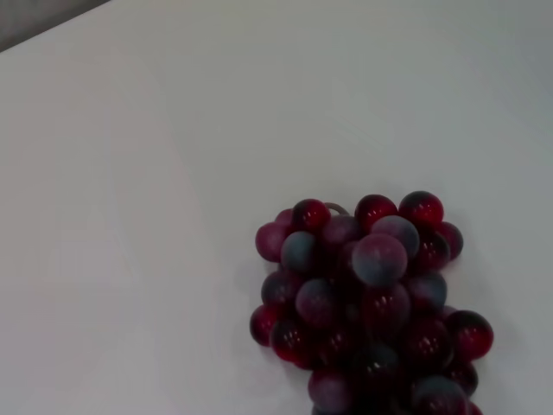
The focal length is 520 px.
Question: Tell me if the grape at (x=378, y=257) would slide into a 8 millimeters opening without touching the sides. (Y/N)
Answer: N.

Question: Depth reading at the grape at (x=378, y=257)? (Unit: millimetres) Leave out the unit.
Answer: 192

